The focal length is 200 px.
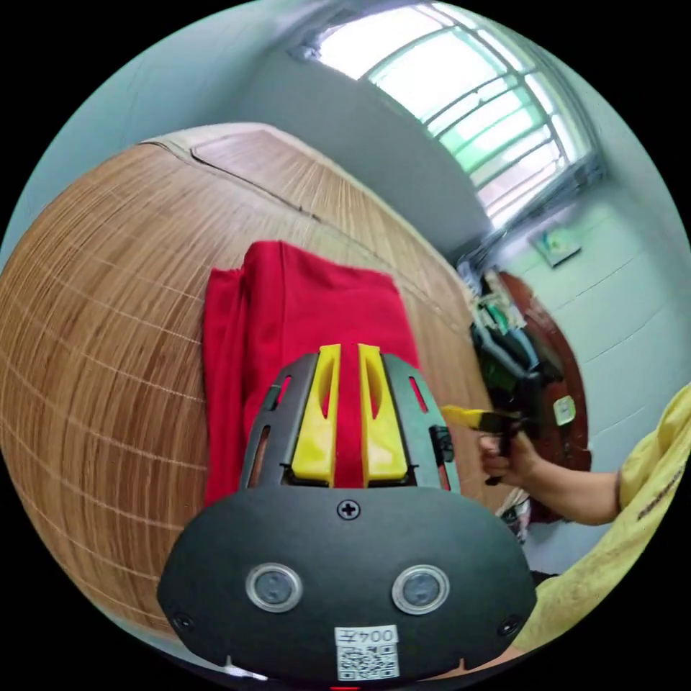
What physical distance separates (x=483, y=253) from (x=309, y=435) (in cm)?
246.8

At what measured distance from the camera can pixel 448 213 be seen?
59.05 inches

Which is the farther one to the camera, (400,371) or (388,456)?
(400,371)

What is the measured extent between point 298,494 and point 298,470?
13 mm

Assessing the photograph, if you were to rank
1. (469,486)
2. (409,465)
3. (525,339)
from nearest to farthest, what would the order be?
1. (409,465)
2. (469,486)
3. (525,339)

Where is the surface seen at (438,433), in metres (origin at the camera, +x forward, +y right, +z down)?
(0.074, 0.037, 0.032)

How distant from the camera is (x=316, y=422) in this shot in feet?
0.26

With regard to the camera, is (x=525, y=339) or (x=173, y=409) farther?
(x=525, y=339)

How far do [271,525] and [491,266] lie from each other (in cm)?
249.2

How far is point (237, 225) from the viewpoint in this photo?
0.874ft

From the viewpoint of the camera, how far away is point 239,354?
0.602 ft

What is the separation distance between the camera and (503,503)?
0.40 metres

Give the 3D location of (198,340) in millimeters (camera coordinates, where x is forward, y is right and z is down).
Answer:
(178, -154, -13)

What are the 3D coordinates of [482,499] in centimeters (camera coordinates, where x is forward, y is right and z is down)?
(34.2, 32.0, 34.7)

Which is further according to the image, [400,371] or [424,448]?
[400,371]

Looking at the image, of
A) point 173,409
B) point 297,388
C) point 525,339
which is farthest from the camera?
point 525,339

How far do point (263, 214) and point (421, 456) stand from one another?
433 mm

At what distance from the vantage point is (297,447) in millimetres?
69

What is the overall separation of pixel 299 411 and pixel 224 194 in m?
0.44

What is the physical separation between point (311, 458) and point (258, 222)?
0.38 metres

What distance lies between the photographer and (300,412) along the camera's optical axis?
81 mm

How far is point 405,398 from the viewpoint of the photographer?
0.09 meters

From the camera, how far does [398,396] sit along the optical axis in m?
0.09
